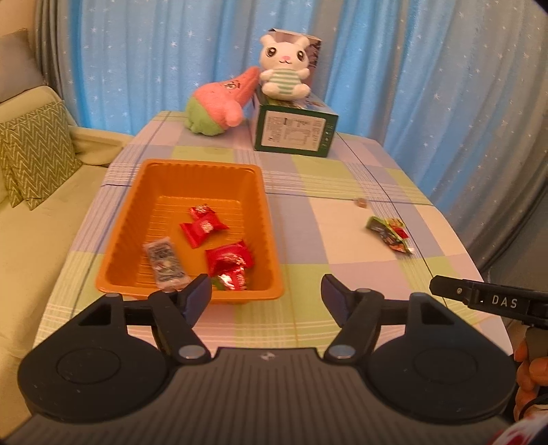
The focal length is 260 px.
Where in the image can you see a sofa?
(40, 245)

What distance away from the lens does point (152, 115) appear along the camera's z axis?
1040 millimetres

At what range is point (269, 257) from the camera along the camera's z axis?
0.31 metres

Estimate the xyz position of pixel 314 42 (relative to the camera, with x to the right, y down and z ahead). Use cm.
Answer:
(12.9, -48.1, 58.3)

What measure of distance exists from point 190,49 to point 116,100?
0.52m

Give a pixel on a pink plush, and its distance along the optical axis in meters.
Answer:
[219,101], 0.610 meters

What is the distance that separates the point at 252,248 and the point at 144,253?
16.5cm

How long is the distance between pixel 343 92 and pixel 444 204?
770 millimetres

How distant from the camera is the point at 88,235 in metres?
0.35

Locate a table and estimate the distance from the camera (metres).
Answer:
(343,213), 0.512 metres

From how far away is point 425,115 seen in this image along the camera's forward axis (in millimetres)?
834

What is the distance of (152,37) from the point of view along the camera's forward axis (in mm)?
795

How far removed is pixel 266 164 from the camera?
1.971ft

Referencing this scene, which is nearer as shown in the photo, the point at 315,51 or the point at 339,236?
the point at 339,236

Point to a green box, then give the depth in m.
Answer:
(294, 132), 0.622 m

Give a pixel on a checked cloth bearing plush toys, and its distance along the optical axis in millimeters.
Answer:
[284, 68], 551 millimeters

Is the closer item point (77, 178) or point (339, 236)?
point (339, 236)

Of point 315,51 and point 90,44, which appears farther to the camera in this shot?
point 90,44

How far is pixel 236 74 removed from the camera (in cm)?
89.1

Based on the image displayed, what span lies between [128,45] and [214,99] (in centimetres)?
69.7

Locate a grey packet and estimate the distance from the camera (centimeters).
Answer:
[165, 263], 32.1 centimeters

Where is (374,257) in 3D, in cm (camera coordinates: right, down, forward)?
(19.3, 7.4, 43.1)

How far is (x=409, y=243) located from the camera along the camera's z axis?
47.4cm
